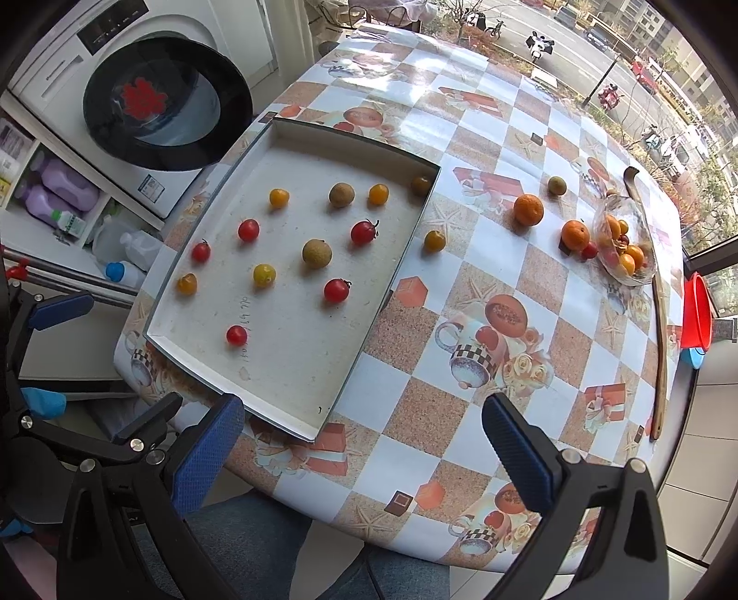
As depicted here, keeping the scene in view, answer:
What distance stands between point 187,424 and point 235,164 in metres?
0.28

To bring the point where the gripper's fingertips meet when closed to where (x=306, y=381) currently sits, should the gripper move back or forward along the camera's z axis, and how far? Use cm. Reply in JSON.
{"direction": "forward", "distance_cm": 12.4}

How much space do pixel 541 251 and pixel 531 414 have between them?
18.4cm

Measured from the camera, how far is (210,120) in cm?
53.3

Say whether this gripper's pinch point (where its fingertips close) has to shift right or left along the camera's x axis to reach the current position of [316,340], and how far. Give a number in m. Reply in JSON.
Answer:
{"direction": "left", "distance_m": 0.043}

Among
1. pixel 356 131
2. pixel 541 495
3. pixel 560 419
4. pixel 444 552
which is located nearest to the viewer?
pixel 541 495

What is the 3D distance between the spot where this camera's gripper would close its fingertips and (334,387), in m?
0.13

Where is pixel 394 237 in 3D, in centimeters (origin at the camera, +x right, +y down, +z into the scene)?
(3.3, -7.7, 27.5)

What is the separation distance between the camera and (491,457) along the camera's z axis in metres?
0.24

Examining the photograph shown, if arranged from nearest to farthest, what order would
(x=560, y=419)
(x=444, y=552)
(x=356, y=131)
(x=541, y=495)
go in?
(x=541, y=495)
(x=444, y=552)
(x=560, y=419)
(x=356, y=131)

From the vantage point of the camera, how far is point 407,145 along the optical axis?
0.30 metres

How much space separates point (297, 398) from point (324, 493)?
0.10 m

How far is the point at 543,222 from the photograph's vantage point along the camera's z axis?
0.28m

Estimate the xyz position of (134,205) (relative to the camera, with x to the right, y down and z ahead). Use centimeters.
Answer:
(-79.0, -38.3, 69.5)

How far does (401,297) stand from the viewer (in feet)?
0.88

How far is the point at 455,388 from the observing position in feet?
0.84

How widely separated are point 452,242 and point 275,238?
0.18 m

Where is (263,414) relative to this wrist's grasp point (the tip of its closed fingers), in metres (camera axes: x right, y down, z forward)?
(-0.086, 0.048, 0.094)

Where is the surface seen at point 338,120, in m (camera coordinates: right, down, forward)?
(-0.030, -0.251, 0.303)

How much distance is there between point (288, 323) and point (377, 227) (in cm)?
13.0

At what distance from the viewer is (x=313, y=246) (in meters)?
0.25

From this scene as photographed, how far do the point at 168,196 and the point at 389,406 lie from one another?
1040mm

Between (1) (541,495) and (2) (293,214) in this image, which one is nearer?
(1) (541,495)

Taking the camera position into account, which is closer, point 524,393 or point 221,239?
point 524,393

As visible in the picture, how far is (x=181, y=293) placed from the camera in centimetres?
26.6

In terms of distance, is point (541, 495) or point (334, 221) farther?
point (334, 221)

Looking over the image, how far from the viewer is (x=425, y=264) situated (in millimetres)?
273
